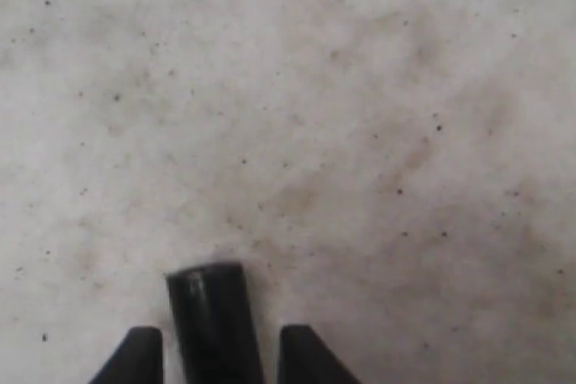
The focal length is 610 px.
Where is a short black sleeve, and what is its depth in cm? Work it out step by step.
Position in the image: (216, 343)
Opposite edges: (179, 350), (256, 336)
Size in the image = √((256 − 179)² + (350 − 336)²) = 78 px
Physical size ≈ 1.8 cm
Depth = focal length × physical size / size in the image = 610 × 1.8 / 78 = 14.1 cm
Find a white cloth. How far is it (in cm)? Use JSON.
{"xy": [197, 82], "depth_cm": 14.4}
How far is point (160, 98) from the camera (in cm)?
14.5
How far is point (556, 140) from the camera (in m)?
0.14
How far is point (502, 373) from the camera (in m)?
0.14
